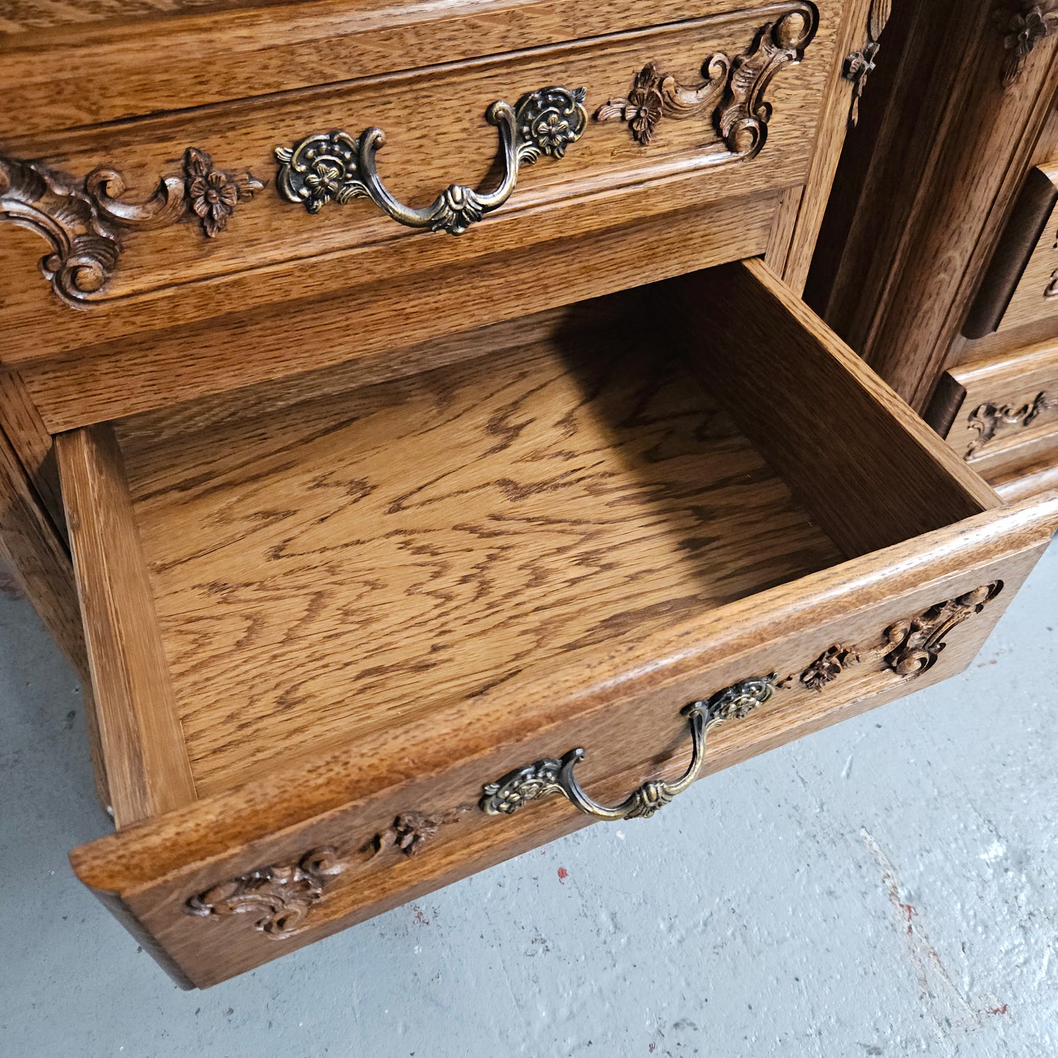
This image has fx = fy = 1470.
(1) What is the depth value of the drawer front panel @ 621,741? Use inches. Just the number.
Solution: 26.8
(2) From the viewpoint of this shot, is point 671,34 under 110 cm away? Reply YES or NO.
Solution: YES
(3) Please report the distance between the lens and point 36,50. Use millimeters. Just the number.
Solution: 593
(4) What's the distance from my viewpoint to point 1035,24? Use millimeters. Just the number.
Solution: 784
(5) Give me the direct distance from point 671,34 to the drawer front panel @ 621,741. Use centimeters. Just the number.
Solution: 33.3
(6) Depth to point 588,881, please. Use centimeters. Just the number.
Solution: 94.7
